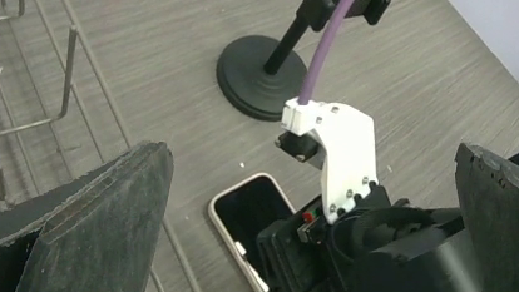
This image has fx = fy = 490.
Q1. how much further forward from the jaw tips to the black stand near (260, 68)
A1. 11.7 in in the pointing direction.

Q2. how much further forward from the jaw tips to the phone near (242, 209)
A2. 5.3 in in the pointing direction.

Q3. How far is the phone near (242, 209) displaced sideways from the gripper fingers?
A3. Estimate: 2.9 in to the left.

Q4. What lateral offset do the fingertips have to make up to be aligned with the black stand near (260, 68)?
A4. Estimate: 2.6 in to the left.

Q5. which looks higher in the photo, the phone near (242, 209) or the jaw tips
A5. In the photo, the jaw tips appear higher than the phone near (242, 209).

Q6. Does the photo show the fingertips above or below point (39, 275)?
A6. In the photo, the fingertips are above point (39, 275).

